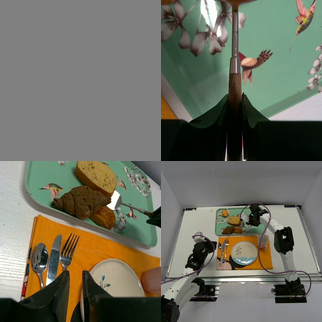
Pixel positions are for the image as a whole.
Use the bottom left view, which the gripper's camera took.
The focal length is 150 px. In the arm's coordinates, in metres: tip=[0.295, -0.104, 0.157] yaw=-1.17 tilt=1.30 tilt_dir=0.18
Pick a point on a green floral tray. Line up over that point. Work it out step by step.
Green floral tray: at (37, 176)
Spot straight below the gripper: (29, 288)
Offset right in the image: about -0.012 m (measured in the arm's xy plane; from this camera angle, the point appears right of the landing spot)
Offset up in the image: about 0.223 m
Image right, in the arm's axes = (cos(yaw), sin(yaw)) = (cos(-1.17), sin(-1.17)) = (0.390, -0.921)
Image up, in the arm's axes = (-sin(yaw), cos(yaw)) = (0.921, 0.390)
Move = offset right * image right + offset up * image up = -0.012 * (0.390, -0.921) + 0.223 * (0.921, 0.390) = (0.201, 0.098) m
New position = tip + move = (0.295, -0.104) + (0.201, 0.098) = (0.496, -0.006) m
Distance to move = sqrt(0.201^2 + 0.098^2) = 0.224 m
Lined up before the move (within 0.02 m)? 0.224 >= 0.02, so no
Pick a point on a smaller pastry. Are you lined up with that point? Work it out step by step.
Smaller pastry: at (103, 217)
Spot straight below the gripper: (29, 288)
Offset right in the image: about 0.150 m
Offset up in the image: about 0.179 m
Image right, in the arm's axes = (cos(yaw), sin(yaw)) = (cos(-1.17), sin(-1.17)) = (0.390, -0.921)
Image up, in the arm's axes = (-sin(yaw), cos(yaw)) = (0.921, 0.390)
Move = offset right * image right + offset up * image up = 0.150 * (0.390, -0.921) + 0.179 * (0.921, 0.390) = (0.223, -0.068) m
New position = tip + move = (0.295, -0.104) + (0.223, -0.068) = (0.518, -0.172) m
Distance to move = sqrt(0.223^2 + (-0.068)^2) = 0.233 m
Lined up (within 0.02 m)? 0.233 >= 0.02, so no
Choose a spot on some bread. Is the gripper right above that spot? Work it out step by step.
Bread: at (96, 176)
Spot straight below the gripper: (29, 288)
Offset right in the image: about 0.124 m
Offset up in the image: about 0.285 m
Image right, in the arm's axes = (cos(yaw), sin(yaw)) = (cos(-1.17), sin(-1.17)) = (0.390, -0.921)
Image up, in the arm's axes = (-sin(yaw), cos(yaw)) = (0.921, 0.390)
Move = offset right * image right + offset up * image up = 0.124 * (0.390, -0.921) + 0.285 * (0.921, 0.390) = (0.311, -0.003) m
New position = tip + move = (0.295, -0.104) + (0.311, -0.003) = (0.606, -0.107) m
Distance to move = sqrt(0.311^2 + (-0.003)^2) = 0.311 m
Lined up (within 0.02 m)? 0.311 >= 0.02, so no
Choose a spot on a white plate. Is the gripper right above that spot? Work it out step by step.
White plate: at (115, 278)
Spot straight below the gripper: (29, 288)
Offset right in the image: about 0.205 m
Offset up in the image: about 0.039 m
Image right, in the arm's axes = (cos(yaw), sin(yaw)) = (cos(-1.17), sin(-1.17)) = (0.390, -0.921)
Image up, in the arm's axes = (-sin(yaw), cos(yaw)) = (0.921, 0.390)
Move = offset right * image right + offset up * image up = 0.205 * (0.390, -0.921) + 0.039 * (0.921, 0.390) = (0.116, -0.174) m
New position = tip + move = (0.295, -0.104) + (0.116, -0.174) = (0.411, -0.278) m
Distance to move = sqrt(0.116^2 + (-0.174)^2) = 0.209 m
Lined up (within 0.02 m)? 0.209 >= 0.02, so no
